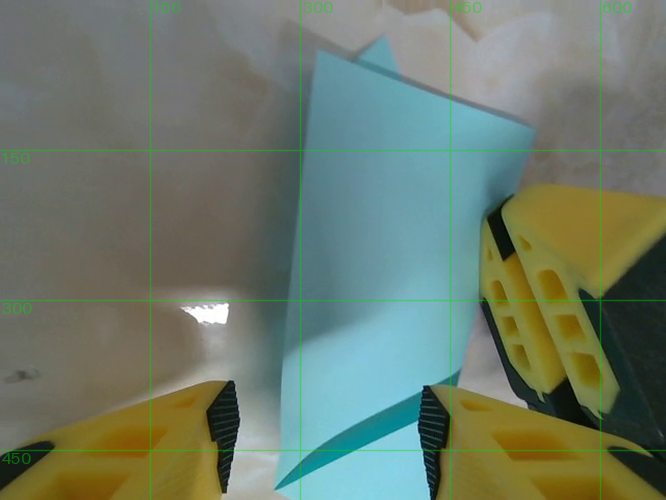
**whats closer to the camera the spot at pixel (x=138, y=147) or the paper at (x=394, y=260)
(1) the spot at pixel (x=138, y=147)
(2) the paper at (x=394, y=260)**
(1) the spot at pixel (x=138, y=147)

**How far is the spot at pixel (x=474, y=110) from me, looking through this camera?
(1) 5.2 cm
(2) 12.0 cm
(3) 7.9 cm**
(2) 12.0 cm

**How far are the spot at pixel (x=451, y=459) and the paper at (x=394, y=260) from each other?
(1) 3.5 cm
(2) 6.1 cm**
(2) 6.1 cm

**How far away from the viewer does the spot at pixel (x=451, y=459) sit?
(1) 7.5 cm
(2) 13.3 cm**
(1) 7.5 cm

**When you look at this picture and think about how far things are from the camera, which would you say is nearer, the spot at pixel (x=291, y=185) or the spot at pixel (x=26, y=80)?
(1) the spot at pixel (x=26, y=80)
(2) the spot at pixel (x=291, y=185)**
(1) the spot at pixel (x=26, y=80)

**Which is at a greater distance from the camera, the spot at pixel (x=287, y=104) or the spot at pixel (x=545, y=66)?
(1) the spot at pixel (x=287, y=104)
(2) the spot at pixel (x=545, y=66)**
(2) the spot at pixel (x=545, y=66)

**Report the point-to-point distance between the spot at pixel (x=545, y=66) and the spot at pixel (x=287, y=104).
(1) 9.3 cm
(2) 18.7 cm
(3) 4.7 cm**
(1) 9.3 cm

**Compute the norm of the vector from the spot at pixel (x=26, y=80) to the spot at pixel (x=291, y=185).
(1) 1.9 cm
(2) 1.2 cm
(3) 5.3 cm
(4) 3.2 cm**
(3) 5.3 cm

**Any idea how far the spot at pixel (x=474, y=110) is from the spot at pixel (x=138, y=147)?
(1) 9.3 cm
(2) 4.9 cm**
(1) 9.3 cm

